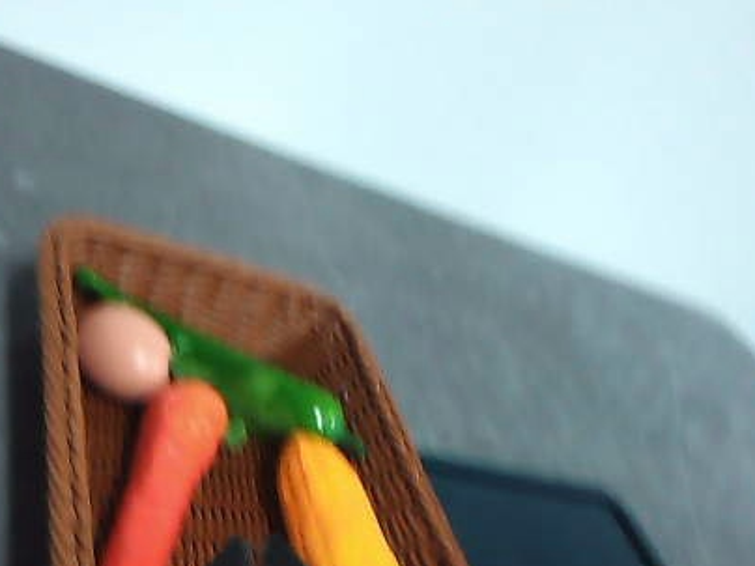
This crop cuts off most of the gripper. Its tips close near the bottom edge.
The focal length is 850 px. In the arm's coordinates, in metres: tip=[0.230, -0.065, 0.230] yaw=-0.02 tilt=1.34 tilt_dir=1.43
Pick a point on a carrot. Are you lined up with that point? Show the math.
Carrot: pixel (156, 488)
Spot straight below the gripper: below the image
Gap right in the image: about 0.029 m
Gap up in the image: about 0.177 m
Image right, in the arm's axes = (cos(yaw), sin(yaw)) = (cos(-0.02), sin(-0.02)) = (1.000, -0.020)
Image up, in the arm's axes = (-sin(yaw), cos(yaw)) = (0.020, 1.000)
Move = gap right * image right + gap up * image up = 0.029 * (1.000, -0.020) + 0.177 * (0.020, 1.000) = (0.033, 0.176) m
Goal = tip + move = (0.230, -0.065) + (0.033, 0.176) = (0.263, 0.111) m
Distance to move = sqrt(0.033^2 + 0.176^2) = 0.179 m
Lined up (within 0.02 m)? 0.179 >= 0.02, so no
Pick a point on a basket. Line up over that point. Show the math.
Basket: pixel (73, 522)
Spot straight below the gripper: below the image
Gap right in the image: about -0.004 m
Gap up in the image: about 0.128 m
Image right, in the arm's axes = (cos(yaw), sin(yaw)) = (cos(-0.02), sin(-0.02)) = (1.000, -0.020)
Image up, in the arm's axes = (-sin(yaw), cos(yaw)) = (0.020, 1.000)
Move = gap right * image right + gap up * image up = -0.004 * (1.000, -0.020) + 0.128 * (0.020, 1.000) = (-0.001, 0.128) m
Goal = tip + move = (0.230, -0.065) + (-0.001, 0.128) = (0.229, 0.063) m
Distance to move = sqrt((-0.001)^2 + 0.128^2) = 0.128 m
Lined up to begin with (within 0.02 m)? 0.128 >= 0.02, so no
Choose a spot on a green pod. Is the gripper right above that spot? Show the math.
Green pod: pixel (243, 383)
Spot straight below the gripper: below the image
Gap right in the image: about 0.067 m
Gap up in the image: about 0.263 m
Image right, in the arm's axes = (cos(yaw), sin(yaw)) = (cos(-0.02), sin(-0.02)) = (1.000, -0.020)
Image up, in the arm's axes = (-sin(yaw), cos(yaw)) = (0.020, 1.000)
Move = gap right * image right + gap up * image up = 0.067 * (1.000, -0.020) + 0.263 * (0.020, 1.000) = (0.072, 0.262) m
Goal = tip + move = (0.230, -0.065) + (0.072, 0.262) = (0.302, 0.197) m
Distance to move = sqrt(0.072^2 + 0.262^2) = 0.272 m
Lined up (within 0.02 m)? 0.272 >= 0.02, so no
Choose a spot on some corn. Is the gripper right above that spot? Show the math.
Corn: pixel (352, 548)
Spot straight below the gripper: below the image
Gap right in the image: about 0.120 m
Gap up in the image: about 0.171 m
Image right, in the arm's axes = (cos(yaw), sin(yaw)) = (cos(-0.02), sin(-0.02)) = (1.000, -0.020)
Image up, in the arm's axes = (-sin(yaw), cos(yaw)) = (0.020, 1.000)
Move = gap right * image right + gap up * image up = 0.120 * (1.000, -0.020) + 0.171 * (0.020, 1.000) = (0.123, 0.169) m
Goal = tip + move = (0.230, -0.065) + (0.123, 0.169) = (0.353, 0.104) m
Distance to move = sqrt(0.123^2 + 0.169^2) = 0.209 m
Lined up (within 0.02 m)? 0.209 >= 0.02, so no
